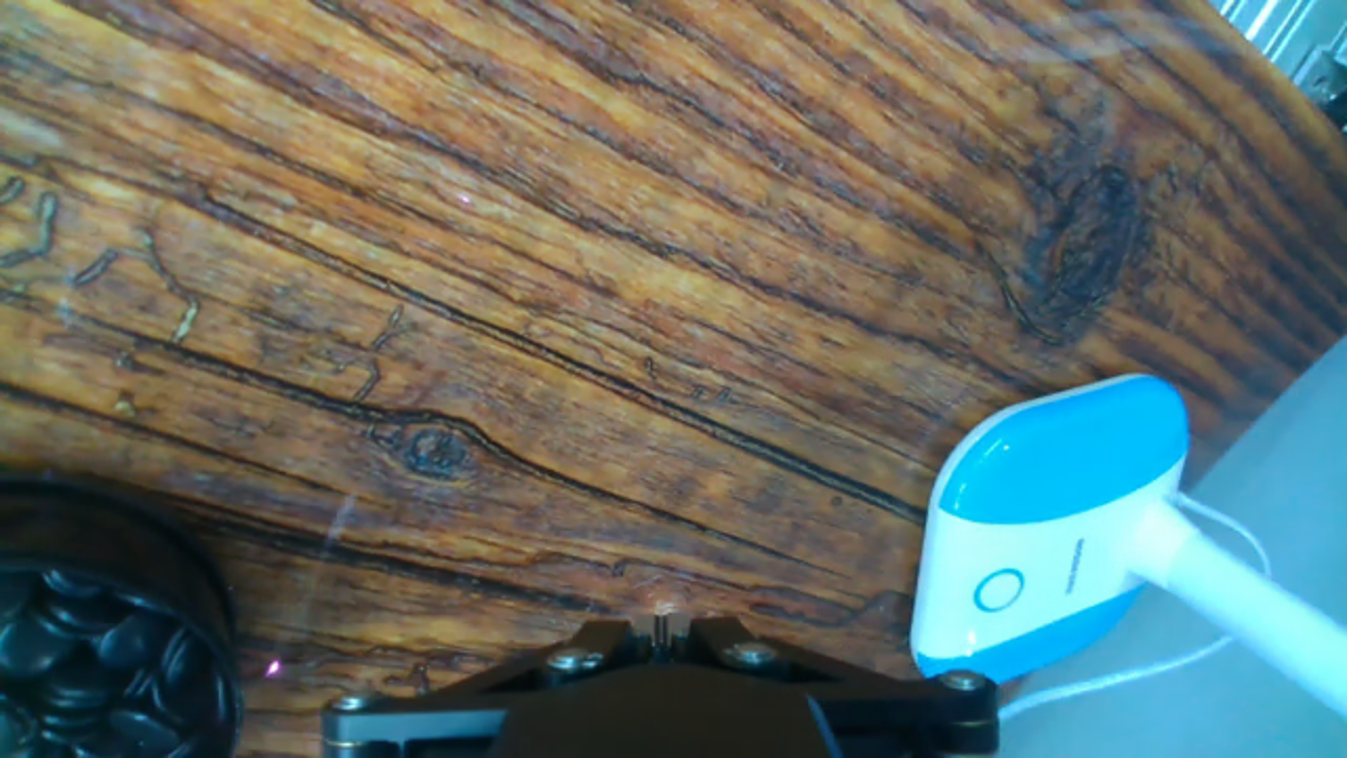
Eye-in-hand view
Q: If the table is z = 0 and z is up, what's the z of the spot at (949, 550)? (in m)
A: 0.022 meters
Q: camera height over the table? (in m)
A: 0.293 meters
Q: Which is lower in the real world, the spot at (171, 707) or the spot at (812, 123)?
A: the spot at (812, 123)
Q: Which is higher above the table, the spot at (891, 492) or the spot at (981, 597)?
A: the spot at (981, 597)
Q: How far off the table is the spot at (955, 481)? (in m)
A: 0.015 meters
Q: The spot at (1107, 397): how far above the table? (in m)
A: 0.019 meters
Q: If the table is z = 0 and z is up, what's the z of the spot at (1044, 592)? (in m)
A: 0.036 meters
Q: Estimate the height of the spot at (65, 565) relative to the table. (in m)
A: 0.049 meters
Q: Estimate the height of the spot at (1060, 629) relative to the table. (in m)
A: 0.034 meters
